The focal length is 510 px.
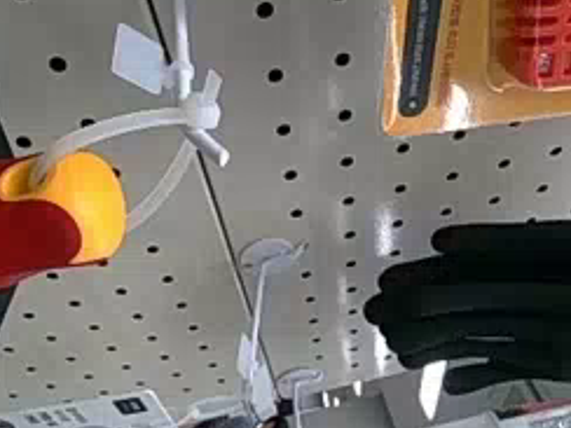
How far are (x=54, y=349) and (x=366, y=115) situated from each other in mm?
248

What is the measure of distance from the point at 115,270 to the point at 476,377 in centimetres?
21.1

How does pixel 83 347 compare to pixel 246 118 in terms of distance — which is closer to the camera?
pixel 246 118

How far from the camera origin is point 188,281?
0.305 meters

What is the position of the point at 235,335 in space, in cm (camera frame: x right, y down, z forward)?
(-3.7, 8.8, 36.2)

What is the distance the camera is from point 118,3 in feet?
0.591

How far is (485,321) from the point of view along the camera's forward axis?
251 mm

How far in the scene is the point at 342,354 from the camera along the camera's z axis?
1.367 ft

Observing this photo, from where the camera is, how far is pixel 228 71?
212mm

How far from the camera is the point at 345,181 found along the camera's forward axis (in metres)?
0.274

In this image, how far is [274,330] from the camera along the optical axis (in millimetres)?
369

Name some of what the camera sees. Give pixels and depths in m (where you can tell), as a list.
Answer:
- white hook (181, 43)
- white tie (99, 129)
- red-and-yellow handle (33, 230)
- black glove (555, 300): 0.234 m

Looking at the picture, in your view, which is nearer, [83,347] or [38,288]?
[38,288]

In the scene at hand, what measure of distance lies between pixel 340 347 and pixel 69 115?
0.283 m

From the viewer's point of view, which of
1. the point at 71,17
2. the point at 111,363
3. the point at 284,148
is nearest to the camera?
the point at 71,17

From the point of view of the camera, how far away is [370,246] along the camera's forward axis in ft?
1.047

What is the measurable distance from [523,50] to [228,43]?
0.379 ft

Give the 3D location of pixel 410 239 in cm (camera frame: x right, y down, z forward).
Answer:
(7.7, 1.6, 32.2)
